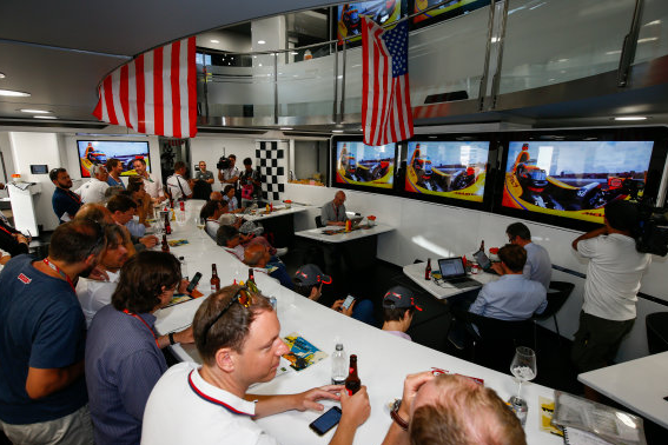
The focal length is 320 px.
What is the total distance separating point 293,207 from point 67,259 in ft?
20.1

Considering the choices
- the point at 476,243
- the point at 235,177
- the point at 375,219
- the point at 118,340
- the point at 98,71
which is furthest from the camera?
the point at 235,177

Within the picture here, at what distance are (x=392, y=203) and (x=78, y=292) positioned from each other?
17.3 feet

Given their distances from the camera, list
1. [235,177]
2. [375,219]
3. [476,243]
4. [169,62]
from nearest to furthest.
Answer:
[169,62]
[476,243]
[375,219]
[235,177]

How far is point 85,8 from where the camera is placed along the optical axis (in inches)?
40.0

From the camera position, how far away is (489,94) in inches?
169

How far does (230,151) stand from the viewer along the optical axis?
40.8ft

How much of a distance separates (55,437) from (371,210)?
231 inches

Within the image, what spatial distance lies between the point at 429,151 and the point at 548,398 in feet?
15.3

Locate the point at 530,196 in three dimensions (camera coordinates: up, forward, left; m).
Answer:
(0.36, 4.47, -2.71)

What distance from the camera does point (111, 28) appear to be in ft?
3.97

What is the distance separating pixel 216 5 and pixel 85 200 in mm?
5901

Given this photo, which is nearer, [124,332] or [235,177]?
[124,332]

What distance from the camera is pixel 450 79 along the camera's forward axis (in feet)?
16.6

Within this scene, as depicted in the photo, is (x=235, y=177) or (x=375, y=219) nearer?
(x=375, y=219)

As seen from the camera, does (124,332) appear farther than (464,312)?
No

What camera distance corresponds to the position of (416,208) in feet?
19.9

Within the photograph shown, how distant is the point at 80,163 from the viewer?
9.00m

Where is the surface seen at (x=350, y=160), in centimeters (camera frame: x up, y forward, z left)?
(139, 723, -37)

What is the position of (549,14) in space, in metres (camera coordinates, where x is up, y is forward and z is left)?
(2.50, 3.92, -2.59)

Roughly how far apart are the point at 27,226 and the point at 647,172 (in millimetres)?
11480

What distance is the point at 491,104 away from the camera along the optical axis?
3.82m

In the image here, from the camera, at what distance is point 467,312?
9.95ft
